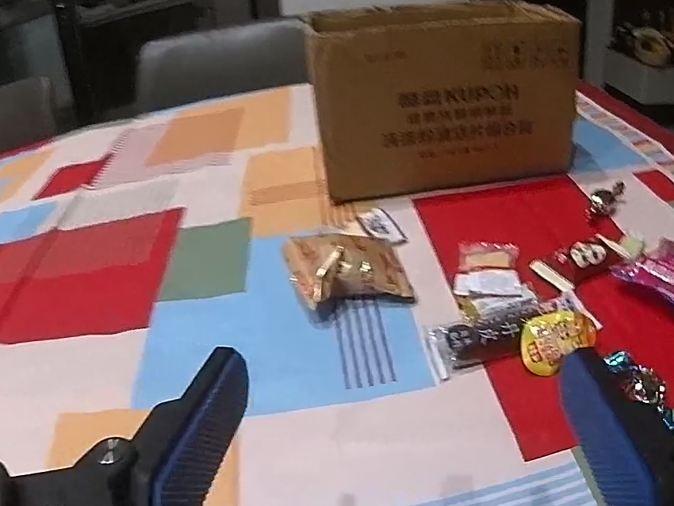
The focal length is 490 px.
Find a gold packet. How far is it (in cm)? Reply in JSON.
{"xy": [327, 266], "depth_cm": 30.7}
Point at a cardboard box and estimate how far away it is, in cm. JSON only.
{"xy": [429, 94], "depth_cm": 39.1}
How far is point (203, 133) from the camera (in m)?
0.623
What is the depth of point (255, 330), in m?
0.307
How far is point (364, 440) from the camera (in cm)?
23.6
